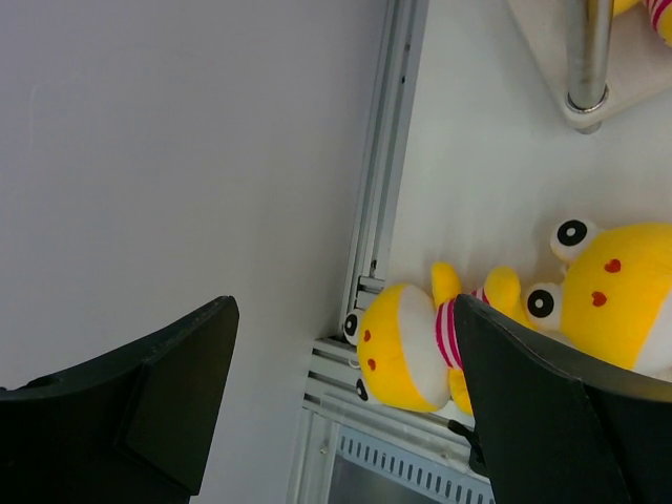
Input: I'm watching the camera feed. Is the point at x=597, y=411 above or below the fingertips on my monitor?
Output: Below
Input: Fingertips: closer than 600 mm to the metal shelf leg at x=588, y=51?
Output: Yes
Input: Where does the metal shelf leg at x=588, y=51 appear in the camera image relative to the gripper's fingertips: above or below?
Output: Above
